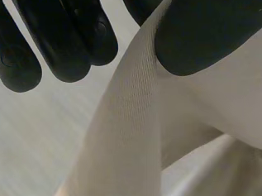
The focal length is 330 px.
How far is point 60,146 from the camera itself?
611 millimetres

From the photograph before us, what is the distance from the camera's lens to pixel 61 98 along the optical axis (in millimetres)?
615

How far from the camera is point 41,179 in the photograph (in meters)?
0.60

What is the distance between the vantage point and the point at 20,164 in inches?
23.67

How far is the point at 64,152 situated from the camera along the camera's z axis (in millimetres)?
612

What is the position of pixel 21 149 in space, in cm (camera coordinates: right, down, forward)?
(-20.8, 9.8, 60.2)

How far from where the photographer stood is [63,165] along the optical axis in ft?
2.00

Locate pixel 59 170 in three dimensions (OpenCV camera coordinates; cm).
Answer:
(-13.5, 13.7, 61.0)

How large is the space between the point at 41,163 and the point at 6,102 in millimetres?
133

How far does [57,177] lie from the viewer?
610 millimetres

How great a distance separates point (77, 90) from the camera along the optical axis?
62.0 centimetres

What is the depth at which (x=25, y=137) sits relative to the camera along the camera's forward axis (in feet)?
1.98

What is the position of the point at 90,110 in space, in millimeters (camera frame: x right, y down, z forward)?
(-78, 24, 621)
